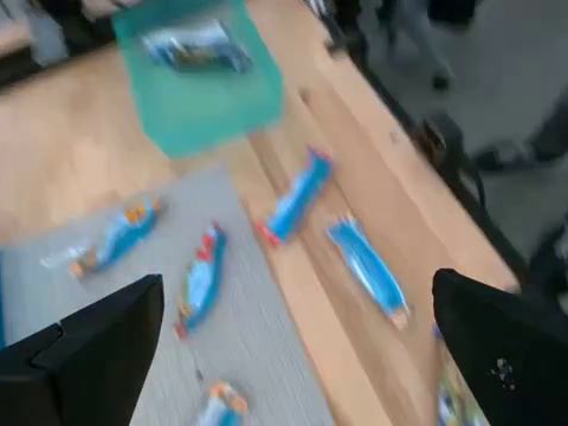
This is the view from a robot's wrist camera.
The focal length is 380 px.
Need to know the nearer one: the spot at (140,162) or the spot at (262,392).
spot at (262,392)
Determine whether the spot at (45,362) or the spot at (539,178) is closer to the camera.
spot at (45,362)
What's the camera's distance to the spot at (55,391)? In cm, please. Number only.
5.8
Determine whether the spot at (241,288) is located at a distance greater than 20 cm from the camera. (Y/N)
Y.
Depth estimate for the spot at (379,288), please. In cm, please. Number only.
39.8
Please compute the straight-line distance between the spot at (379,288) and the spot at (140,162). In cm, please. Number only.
35.3
